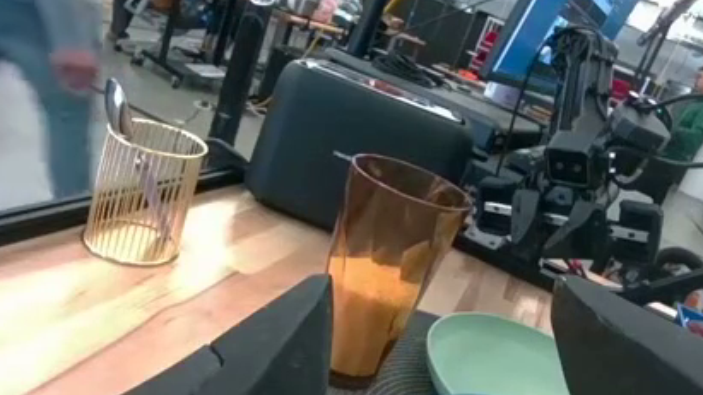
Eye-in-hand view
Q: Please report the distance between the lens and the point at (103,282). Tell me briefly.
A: Around 17.4 in.
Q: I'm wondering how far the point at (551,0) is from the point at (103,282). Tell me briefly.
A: Around 34.6 in.
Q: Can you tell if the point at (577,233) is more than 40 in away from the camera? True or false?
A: false
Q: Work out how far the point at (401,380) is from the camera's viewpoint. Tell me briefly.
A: Estimated at 17.3 in.
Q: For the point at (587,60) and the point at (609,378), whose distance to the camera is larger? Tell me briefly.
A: The point at (587,60), by depth.
